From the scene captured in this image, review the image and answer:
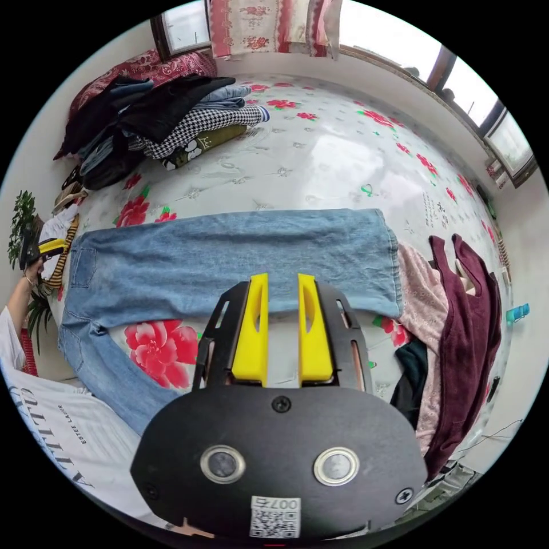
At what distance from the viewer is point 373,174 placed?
33.7 centimetres

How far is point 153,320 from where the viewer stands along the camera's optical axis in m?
0.250

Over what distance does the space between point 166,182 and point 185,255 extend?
0.248m

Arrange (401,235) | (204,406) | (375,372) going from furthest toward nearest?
(401,235), (375,372), (204,406)

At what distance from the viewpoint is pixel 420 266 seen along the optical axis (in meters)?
0.259

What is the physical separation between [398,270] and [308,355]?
1.008ft

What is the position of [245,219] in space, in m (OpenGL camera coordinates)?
(-0.058, 0.117, -0.295)

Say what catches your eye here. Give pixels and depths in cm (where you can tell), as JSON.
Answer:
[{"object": "flowered curtain", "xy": [258, 25]}, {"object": "wide bed", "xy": [343, 149], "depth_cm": 35.4}, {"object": "dark red patterned pillow", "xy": [149, 66]}]

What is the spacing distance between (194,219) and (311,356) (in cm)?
33.7

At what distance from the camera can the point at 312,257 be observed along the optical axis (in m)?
0.281

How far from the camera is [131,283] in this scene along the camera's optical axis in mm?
264

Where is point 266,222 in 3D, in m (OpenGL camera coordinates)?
(-0.016, 0.108, -0.291)

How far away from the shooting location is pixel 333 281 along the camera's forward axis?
275 millimetres

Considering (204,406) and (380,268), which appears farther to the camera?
(380,268)

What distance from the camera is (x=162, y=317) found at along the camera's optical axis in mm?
248

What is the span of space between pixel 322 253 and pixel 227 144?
40.9 centimetres

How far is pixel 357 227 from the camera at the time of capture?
279 mm

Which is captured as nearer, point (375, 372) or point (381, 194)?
point (375, 372)
